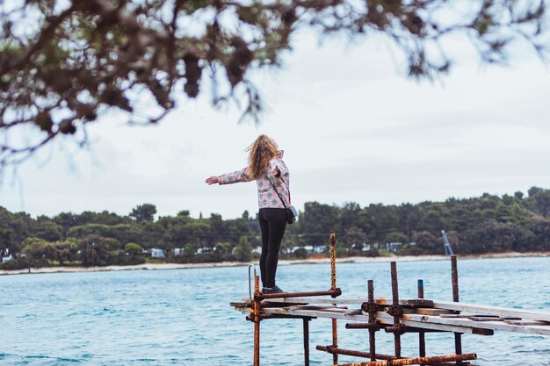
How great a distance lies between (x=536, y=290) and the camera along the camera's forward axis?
4597 centimetres

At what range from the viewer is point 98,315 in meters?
39.0

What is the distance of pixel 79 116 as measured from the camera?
4828mm

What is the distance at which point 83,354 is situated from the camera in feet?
75.6

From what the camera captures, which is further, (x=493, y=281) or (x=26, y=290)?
(x=26, y=290)

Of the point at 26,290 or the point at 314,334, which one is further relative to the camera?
the point at 26,290

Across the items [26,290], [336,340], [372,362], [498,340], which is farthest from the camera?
[26,290]

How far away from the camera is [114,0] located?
4.56 m

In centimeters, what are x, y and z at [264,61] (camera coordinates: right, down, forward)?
(-7, -73, 510)

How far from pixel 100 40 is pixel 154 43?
36 centimetres

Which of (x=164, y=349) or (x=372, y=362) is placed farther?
(x=164, y=349)

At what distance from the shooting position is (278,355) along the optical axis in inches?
796

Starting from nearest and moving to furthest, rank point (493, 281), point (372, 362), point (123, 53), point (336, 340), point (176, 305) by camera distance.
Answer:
point (123, 53)
point (372, 362)
point (336, 340)
point (176, 305)
point (493, 281)

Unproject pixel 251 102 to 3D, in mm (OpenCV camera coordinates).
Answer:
(-142, -492, 5164)

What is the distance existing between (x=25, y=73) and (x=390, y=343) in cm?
1770

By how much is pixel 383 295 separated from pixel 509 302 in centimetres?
1019

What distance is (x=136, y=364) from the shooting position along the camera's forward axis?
65.2ft

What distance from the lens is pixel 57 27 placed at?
4.96m

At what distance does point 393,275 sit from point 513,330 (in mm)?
2042

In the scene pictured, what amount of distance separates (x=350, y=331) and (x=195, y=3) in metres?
21.1

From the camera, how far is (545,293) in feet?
141

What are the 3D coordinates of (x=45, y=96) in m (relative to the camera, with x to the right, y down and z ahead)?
(-1.32, -0.50, 4.88)

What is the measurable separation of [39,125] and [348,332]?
20.3 meters
